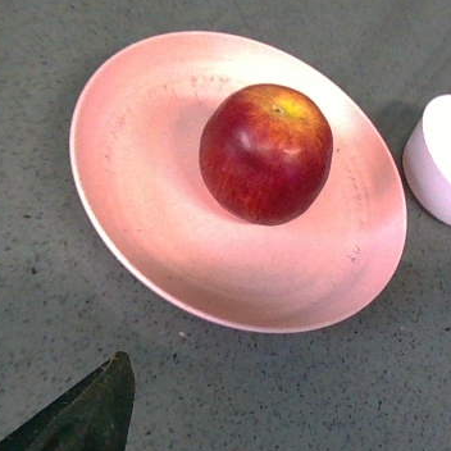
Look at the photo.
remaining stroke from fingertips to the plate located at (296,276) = 0.199 m
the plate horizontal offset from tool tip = Left: 0.004 m
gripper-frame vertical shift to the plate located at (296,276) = Down: 0.096 m
